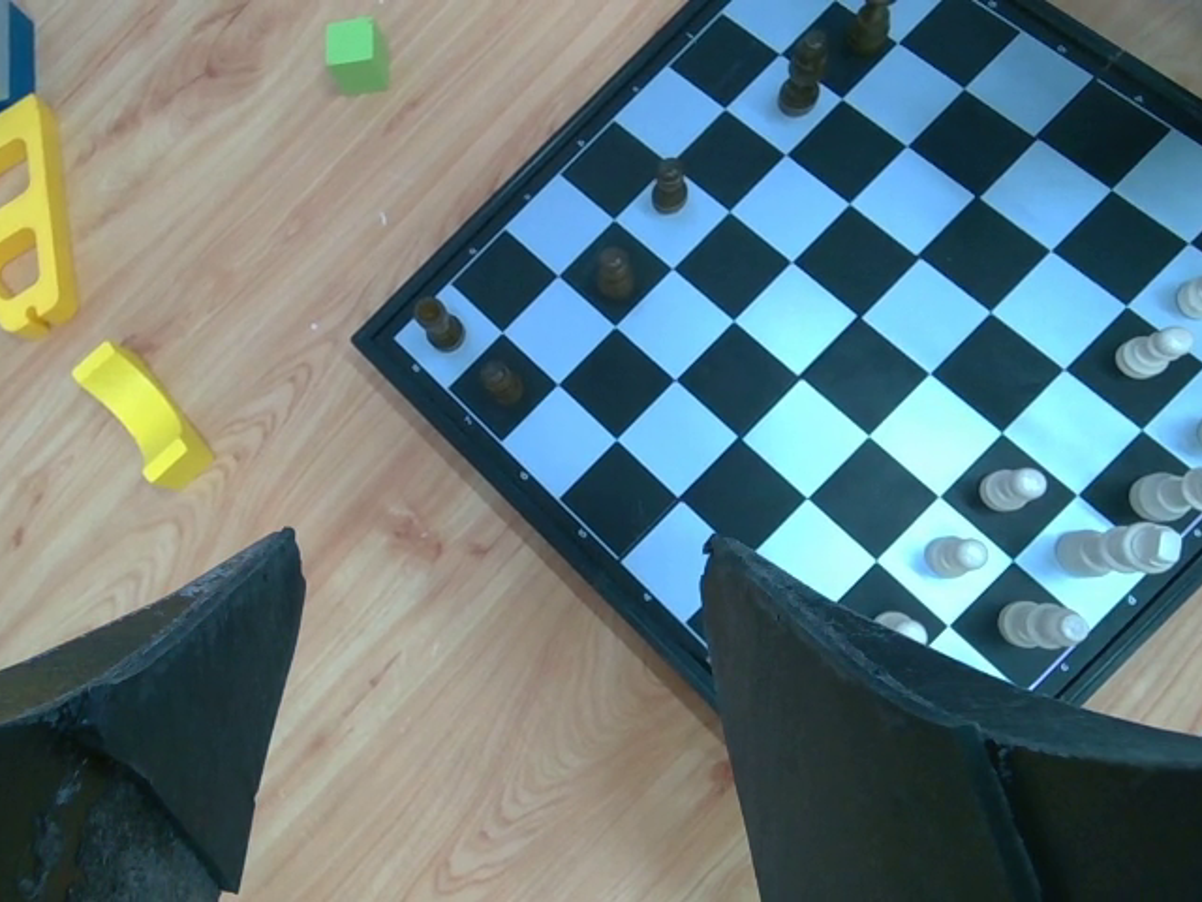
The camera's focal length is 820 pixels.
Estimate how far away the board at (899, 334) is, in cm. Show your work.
Physical size: about 31.6 cm
Edge pixels: (630, 63), (1172, 610)
Size in pixels = sqrt((1172 - 630)^2 + (610 - 63)^2) = 770 px
Depth = focal length * physical size / size in pixels = 820 * 31.6 / 770 = 33.7 cm
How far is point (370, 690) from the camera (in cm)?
36.8
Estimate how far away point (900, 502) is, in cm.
32.1
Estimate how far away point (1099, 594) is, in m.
0.30
